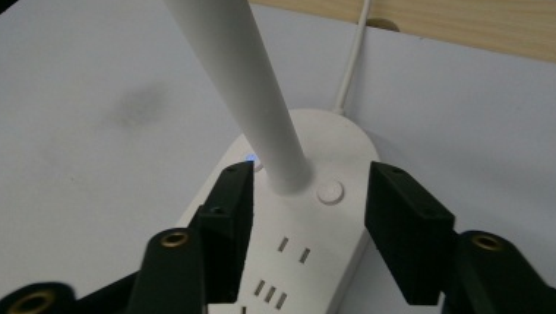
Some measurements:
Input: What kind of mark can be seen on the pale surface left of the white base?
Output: a faint grey smudge
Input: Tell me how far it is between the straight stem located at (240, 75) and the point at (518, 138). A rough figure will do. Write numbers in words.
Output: seventeen centimetres
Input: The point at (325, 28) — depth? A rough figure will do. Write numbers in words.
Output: twenty-eight centimetres
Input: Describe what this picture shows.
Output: Two black gripper fingers reach towards a white device with a rounded base, a slanted post, buttons and a white cable, resting on a pale surface with a strip of wood at the top.
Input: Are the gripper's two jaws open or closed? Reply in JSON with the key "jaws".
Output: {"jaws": "open"}
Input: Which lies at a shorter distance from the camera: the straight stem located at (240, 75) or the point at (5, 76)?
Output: the straight stem located at (240, 75)
